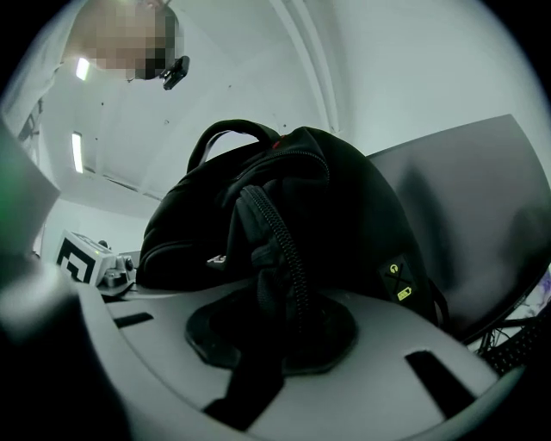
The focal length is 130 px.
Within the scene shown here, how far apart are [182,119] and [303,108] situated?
6.706 feet

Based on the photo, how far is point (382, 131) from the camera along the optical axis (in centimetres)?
101.2

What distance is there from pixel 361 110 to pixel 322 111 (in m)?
0.51

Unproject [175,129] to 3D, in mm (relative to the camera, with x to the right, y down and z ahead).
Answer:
(-1765, -1556, 1674)

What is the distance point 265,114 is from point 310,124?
871mm

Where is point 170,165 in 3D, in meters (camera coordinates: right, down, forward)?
(-2.434, -1.218, 2.415)

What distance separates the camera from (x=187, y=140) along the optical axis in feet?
6.49

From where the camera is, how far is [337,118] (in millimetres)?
1519

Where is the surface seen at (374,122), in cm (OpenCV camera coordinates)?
(112.1, -108.2, 105.8)

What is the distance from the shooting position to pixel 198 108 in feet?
4.85

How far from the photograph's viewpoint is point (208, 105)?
1495 millimetres

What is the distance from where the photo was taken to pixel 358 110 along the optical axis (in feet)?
4.04

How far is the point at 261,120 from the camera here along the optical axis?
1950 millimetres

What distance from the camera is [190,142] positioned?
80.45 inches

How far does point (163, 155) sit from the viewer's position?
2075 mm

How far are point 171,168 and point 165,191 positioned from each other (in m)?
1.16
